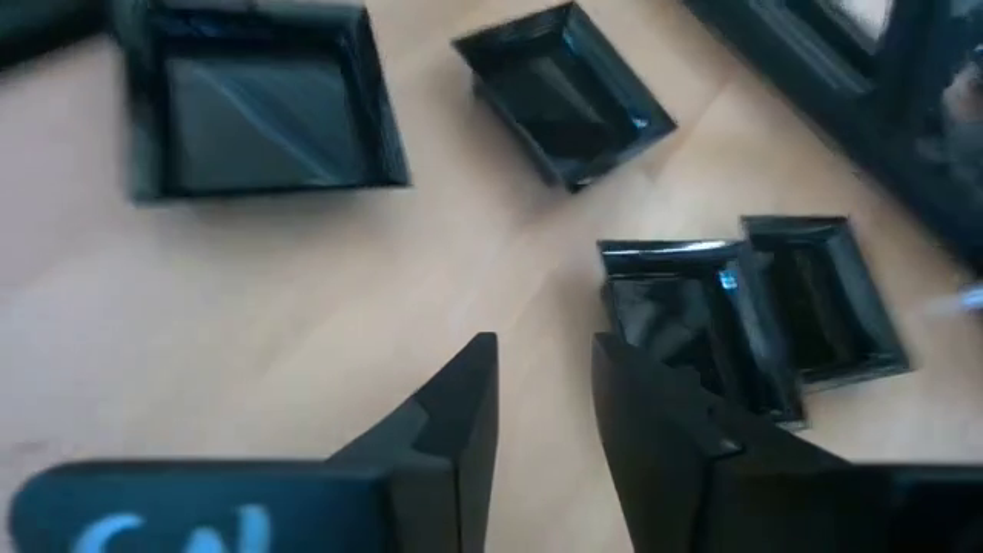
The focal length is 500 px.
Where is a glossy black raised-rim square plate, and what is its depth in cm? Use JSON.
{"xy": [261, 109], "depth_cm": 12.0}
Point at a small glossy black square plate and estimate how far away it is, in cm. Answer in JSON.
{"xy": [558, 83], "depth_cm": 15.9}
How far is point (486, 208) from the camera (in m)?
0.146
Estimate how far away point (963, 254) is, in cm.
23.1
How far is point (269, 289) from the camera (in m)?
0.116
